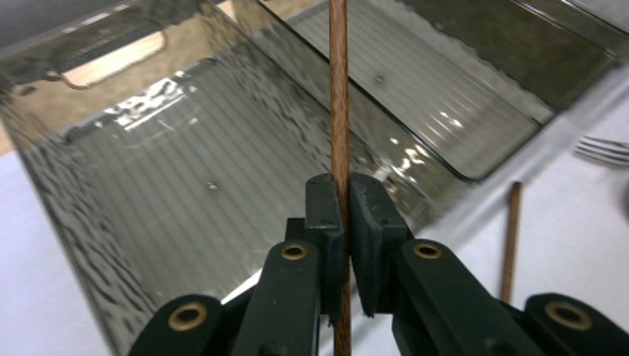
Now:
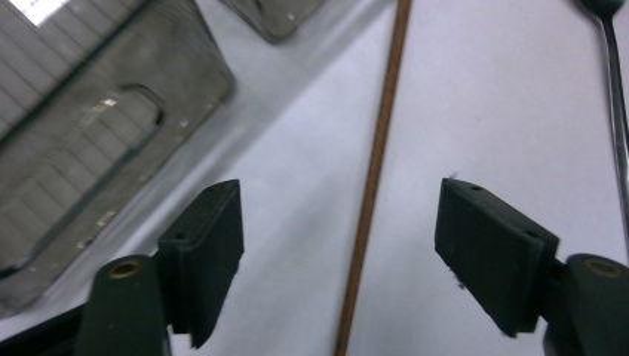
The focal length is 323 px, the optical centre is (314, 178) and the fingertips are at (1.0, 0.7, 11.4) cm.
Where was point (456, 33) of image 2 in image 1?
[552, 237]
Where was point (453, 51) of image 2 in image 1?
[551, 250]
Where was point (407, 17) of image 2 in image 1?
[516, 222]
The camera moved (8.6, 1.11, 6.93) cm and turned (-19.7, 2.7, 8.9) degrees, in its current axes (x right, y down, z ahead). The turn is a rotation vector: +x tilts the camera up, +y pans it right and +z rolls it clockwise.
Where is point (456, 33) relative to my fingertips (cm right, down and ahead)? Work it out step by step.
Same point in image 1: (552, 237)
Lens distortion: small
Without the rotation = (552, 237) rotated by (19.7, -2.7, -8.9) degrees = (530, 89)
Parallax in x = 530 - 456 = 74 px
Pixels from centre = 530 - 314 = 216 px
Depth = (focal length * move right - pixels from centre * move ahead) / parallax = (323 * 8.6 - 216 * 6.93) / 74 = (2777.8 - 1496.88) / 74 = 1280.92 / 74 = 17.3 cm
Right of the camera = (x - centre x) * depth / focal length = (456 - 314) * 17.3 / 323 = 7.6 cm
Down from the camera = (y - centre y) * depth / focal length = (33 - 178) * 17.3 / 323 = -7.8 cm
Offset = (right, down, depth) - fingertips = (7.6, -7.8, 17.3) - (1.0, 0.7, 11.4) = (6.6, -8.5, 5.9) cm
Is that point where the fingertips would close? no
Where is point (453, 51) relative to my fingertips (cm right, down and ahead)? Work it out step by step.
Same point in image 1: (551, 250)
Lens distortion: small
Without the rotation = (551, 250) rotated by (19.7, -2.7, -8.9) degrees = (528, 102)
Parallax in x = 528 - 453 = 75 px
Pixels from centre = 528 - 314 = 214 px
Depth = (focal length * move right - pixels from centre * move ahead) / parallax = (323 * 8.6 - 214 * 6.93) / 75 = (2777.8 - 1483.02) / 75 = 1294.78 / 75 = 17.3 cm
Right of the camera = (x - centre x) * depth / focal length = (453 - 314) * 17.3 / 323 = 7.4 cm
Down from the camera = (y - centre y) * depth / focal length = (51 - 178) * 17.3 / 323 = -6.8 cm
Offset = (right, down, depth) - fingertips = (7.4, -6.8, 17.3) - (1.0, 0.7, 11.4) = (6.4, -7.5, 5.9) cm
Is that point where the fingertips would close? no
